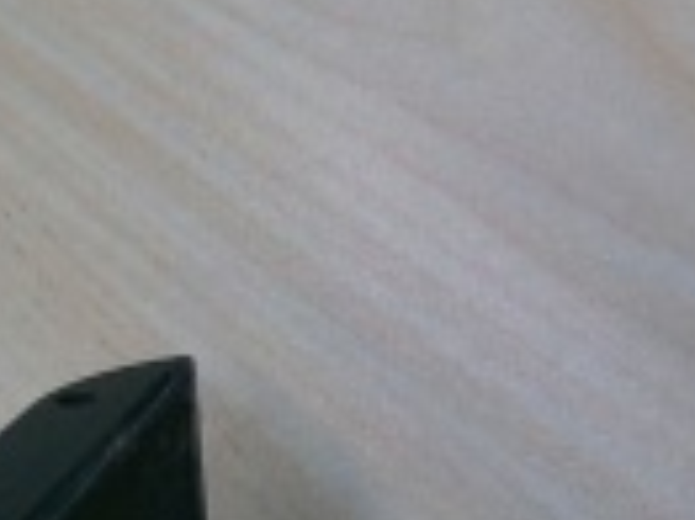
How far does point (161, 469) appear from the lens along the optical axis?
0.083m

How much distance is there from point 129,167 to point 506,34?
0.045 metres

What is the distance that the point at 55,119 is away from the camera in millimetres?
138

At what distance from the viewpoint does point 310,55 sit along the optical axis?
0.453 ft

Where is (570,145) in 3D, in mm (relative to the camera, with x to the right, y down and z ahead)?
(25, -13, 127)

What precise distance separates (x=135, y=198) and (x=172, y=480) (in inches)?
2.04

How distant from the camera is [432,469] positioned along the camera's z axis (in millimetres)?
109

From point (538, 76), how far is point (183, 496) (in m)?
0.069

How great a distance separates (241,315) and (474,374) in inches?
0.98

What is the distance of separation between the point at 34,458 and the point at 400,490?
4.2 centimetres

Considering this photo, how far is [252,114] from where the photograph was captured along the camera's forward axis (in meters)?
0.135

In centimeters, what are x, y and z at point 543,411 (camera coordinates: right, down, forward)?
(1.9, 1.5, 11.0)

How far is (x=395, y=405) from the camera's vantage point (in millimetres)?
113

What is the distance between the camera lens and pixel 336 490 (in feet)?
0.359

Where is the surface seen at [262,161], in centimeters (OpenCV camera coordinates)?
(-0.9, -1.1, 13.1)

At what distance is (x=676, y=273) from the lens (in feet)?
0.383

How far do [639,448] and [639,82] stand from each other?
45 millimetres

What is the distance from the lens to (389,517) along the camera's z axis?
107 mm
